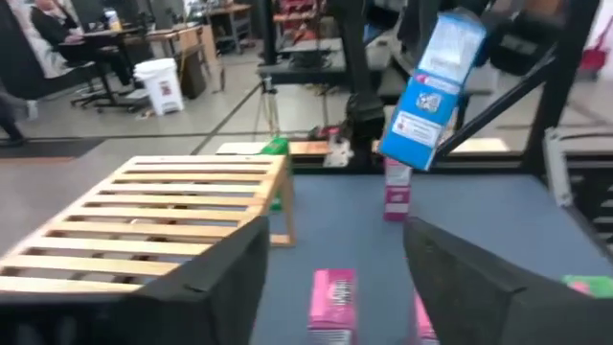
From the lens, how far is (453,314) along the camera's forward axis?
0.076m

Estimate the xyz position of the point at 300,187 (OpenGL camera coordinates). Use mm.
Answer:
(-20, -26, -691)

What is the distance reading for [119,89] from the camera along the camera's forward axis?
4.177m

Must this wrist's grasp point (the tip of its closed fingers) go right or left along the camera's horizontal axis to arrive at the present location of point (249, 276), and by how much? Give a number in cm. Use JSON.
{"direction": "left", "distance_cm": 2.6}

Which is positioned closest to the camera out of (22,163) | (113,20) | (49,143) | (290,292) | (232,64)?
(290,292)

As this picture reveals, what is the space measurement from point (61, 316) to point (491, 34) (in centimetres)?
35.3

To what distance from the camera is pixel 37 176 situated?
2.688m

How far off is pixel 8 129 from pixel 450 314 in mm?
4659

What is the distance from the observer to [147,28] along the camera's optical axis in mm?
4218

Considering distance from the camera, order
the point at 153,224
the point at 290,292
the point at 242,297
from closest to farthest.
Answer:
the point at 242,297, the point at 153,224, the point at 290,292

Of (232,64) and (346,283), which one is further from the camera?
(232,64)

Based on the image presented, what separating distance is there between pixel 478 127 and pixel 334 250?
1.283 ft

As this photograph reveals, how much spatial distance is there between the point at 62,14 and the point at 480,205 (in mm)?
4948

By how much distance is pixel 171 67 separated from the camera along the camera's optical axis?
369.2 centimetres

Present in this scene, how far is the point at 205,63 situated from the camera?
5.304 m

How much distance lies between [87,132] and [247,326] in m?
4.294

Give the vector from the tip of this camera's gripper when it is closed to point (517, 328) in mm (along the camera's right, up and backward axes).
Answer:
(28, -9, 54)

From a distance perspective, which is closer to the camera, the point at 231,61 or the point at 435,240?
the point at 435,240

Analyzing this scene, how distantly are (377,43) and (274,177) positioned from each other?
3.569 ft

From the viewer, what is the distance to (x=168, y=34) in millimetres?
4358

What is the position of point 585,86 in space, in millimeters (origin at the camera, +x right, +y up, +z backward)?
(3028, 975, -3361)

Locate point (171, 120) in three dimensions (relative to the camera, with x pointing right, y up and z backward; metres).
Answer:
(-1.625, 0.658, -3.664)

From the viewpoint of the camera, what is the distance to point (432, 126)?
9.51 inches

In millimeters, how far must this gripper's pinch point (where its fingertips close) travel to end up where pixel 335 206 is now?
516

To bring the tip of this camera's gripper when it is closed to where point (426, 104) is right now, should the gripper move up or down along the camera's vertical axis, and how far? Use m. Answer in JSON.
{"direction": "up", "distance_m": 0.074}

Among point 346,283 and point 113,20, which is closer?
point 346,283

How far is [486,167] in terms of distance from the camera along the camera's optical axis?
26.47 inches
